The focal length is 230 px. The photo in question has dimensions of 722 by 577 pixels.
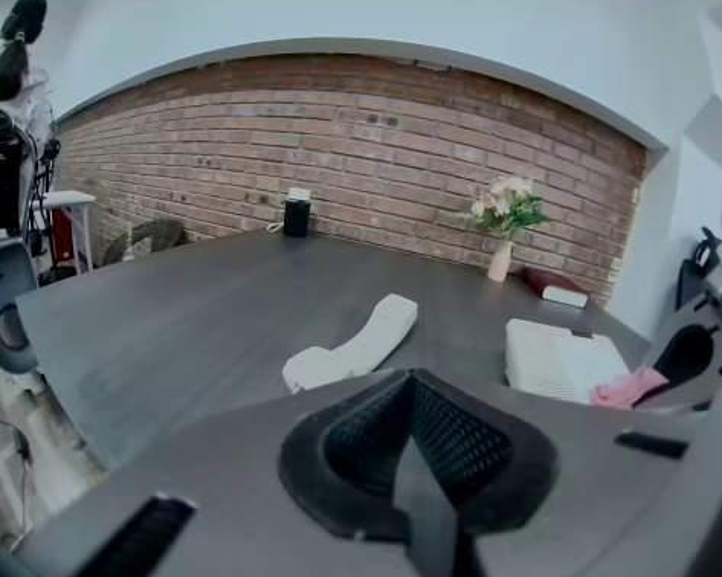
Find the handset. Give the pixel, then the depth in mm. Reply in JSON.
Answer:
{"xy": [359, 341], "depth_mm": 271}

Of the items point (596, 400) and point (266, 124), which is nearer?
point (596, 400)

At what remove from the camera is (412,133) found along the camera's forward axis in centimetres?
65.4

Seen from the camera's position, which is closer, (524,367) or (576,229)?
(524,367)

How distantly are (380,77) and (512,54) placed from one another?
44.8cm

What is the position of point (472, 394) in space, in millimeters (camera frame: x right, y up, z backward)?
(40, -42, -79)

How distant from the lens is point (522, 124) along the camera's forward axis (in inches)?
21.13

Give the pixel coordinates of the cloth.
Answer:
(626, 390)

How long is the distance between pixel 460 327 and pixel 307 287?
0.907ft

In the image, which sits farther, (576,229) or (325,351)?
(576,229)

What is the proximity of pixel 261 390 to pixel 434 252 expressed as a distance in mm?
706

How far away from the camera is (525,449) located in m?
0.043

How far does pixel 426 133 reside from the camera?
64.2 centimetres

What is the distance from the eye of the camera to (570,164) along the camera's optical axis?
53.3 centimetres

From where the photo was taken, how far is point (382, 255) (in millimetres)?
711

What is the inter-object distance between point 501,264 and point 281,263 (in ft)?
2.029

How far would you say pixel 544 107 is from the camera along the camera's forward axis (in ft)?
1.597

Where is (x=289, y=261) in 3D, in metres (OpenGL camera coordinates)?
(-0.167, 0.059, -0.533)

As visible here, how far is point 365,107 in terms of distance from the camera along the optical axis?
0.660 metres
